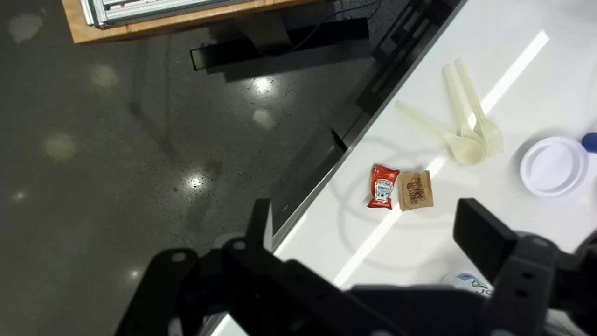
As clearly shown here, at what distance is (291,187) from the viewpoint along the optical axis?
140.6 centimetres

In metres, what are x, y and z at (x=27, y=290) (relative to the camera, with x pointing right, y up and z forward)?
(-1.222, -0.539, 1.536)

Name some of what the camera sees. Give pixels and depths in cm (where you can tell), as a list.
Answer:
- pale spoon (466, 150): 49.5 cm
- cup (468, 283)
- ketchup packet (384, 186): 51.1 cm
- fork (490, 135): 48.8 cm

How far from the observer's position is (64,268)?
150.9cm

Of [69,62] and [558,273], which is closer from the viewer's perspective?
[558,273]

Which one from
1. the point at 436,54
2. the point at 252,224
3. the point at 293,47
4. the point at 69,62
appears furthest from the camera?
the point at 69,62

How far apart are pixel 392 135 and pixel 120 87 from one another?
1223 millimetres

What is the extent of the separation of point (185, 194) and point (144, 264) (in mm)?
378

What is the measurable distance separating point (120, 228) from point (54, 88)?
618 mm

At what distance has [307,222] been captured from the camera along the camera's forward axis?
0.534 m

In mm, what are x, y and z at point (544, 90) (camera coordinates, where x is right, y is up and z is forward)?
(344, 111, 481)

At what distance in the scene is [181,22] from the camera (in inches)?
20.58

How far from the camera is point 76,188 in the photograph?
4.709 ft

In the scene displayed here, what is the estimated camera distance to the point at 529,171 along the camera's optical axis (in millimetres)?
497

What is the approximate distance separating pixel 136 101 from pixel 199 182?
0.404 m

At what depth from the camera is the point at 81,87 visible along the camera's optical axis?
1.352m

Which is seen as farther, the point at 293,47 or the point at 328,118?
the point at 328,118

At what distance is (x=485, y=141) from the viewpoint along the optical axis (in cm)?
49.1
